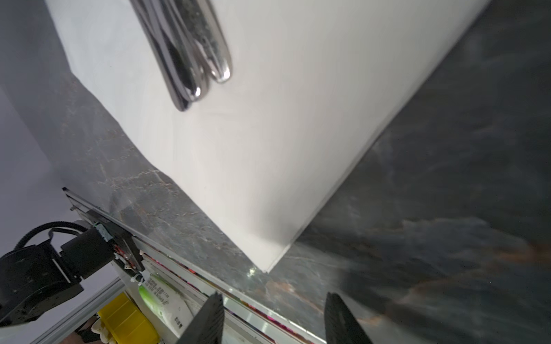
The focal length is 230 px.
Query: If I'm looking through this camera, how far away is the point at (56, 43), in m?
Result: 0.175
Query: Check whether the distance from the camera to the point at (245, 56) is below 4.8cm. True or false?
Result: false
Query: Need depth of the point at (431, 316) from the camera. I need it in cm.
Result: 7.9
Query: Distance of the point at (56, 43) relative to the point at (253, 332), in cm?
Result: 26.3
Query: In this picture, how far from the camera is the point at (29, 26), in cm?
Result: 19.4
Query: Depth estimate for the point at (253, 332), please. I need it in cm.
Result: 19.6
